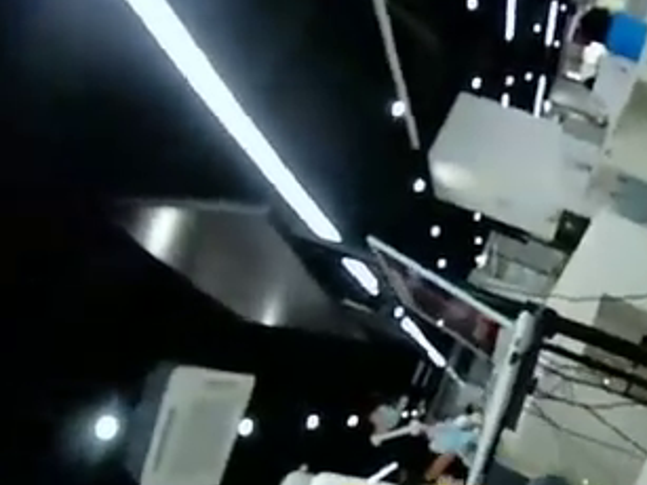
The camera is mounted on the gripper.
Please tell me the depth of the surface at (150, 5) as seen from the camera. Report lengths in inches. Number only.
60.2
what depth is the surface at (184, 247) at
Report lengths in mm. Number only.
773
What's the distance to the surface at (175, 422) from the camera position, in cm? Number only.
248.2
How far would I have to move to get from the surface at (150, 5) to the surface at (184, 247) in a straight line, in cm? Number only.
133.5
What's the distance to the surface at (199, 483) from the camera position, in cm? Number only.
278.8
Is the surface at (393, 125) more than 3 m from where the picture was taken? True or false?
True
